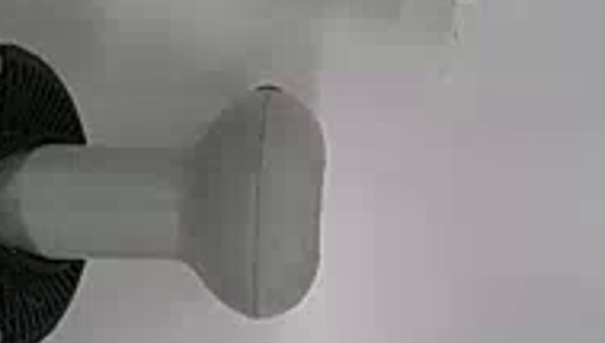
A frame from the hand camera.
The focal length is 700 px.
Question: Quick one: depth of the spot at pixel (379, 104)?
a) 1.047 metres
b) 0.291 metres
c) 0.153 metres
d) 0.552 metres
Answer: b)

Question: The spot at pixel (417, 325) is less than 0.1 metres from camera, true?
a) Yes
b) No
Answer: b)

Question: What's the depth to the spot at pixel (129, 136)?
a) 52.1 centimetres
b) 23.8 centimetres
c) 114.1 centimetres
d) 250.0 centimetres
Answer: b)

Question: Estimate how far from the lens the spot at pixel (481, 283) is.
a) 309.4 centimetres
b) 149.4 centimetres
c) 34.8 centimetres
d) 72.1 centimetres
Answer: c)

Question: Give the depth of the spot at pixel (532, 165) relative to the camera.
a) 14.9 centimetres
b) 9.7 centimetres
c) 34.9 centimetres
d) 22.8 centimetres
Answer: c)

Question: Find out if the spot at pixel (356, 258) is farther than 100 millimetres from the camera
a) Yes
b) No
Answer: a)

